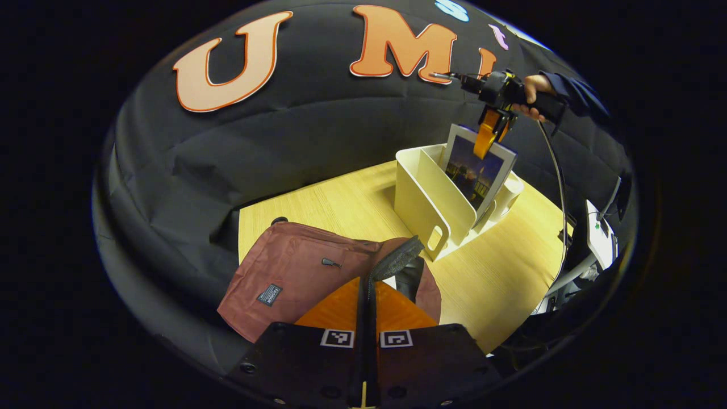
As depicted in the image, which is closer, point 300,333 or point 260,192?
point 300,333

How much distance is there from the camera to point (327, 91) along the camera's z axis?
35.5cm

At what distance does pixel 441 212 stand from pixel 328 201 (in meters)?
0.345

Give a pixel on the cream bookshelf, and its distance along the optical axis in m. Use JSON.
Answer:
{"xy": [425, 198], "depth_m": 0.352}

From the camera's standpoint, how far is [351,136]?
1.683ft

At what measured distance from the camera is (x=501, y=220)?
45.6 cm

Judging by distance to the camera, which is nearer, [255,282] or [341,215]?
[255,282]

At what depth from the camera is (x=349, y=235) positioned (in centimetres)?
48.6

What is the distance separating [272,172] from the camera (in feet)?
1.626

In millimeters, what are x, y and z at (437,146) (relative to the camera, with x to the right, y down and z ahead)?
(214, -197, 453)

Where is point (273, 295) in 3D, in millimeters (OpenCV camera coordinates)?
(-157, 176, 262)

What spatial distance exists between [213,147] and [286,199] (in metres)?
0.325

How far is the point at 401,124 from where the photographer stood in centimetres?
54.6

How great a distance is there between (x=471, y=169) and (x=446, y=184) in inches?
3.16

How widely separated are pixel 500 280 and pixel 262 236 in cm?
58.1

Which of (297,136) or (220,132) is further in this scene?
(297,136)

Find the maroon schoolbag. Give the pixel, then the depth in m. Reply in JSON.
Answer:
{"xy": [296, 273], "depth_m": 0.303}

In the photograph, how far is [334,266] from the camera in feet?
1.041

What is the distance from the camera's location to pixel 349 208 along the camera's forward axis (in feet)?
1.809
